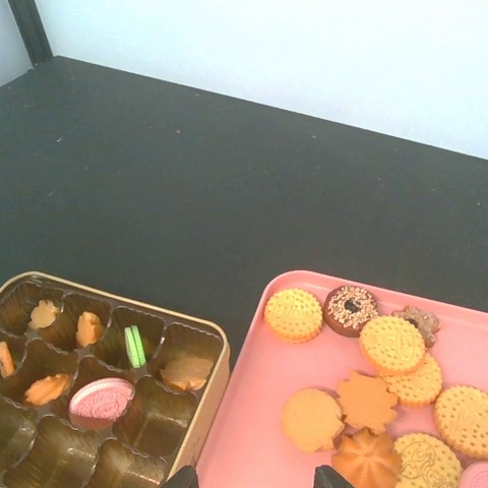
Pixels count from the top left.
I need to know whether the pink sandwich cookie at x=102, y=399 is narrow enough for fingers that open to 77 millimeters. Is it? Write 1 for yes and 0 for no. 1
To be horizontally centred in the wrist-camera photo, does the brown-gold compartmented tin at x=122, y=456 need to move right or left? Right
